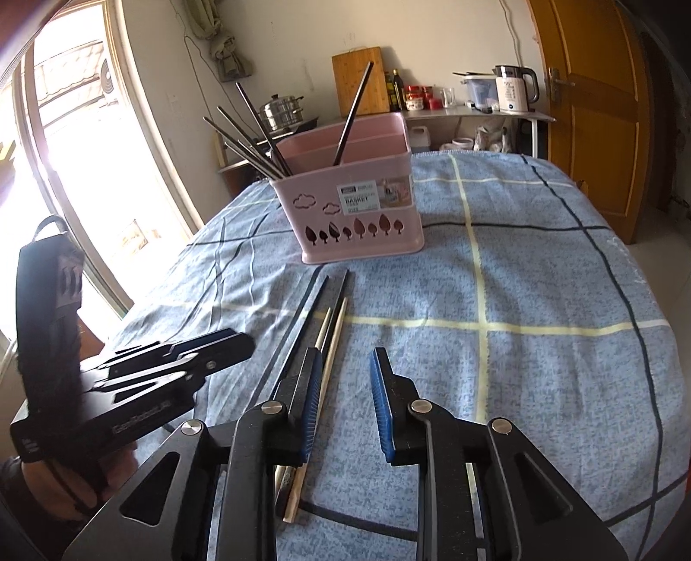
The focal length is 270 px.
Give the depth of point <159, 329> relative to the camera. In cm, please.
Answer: 30.7 centimetres
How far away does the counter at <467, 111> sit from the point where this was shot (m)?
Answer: 0.935 metres
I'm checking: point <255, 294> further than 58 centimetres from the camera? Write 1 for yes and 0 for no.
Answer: 0
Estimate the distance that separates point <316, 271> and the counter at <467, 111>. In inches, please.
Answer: 47.2 inches
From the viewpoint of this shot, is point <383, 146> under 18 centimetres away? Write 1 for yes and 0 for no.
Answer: 0
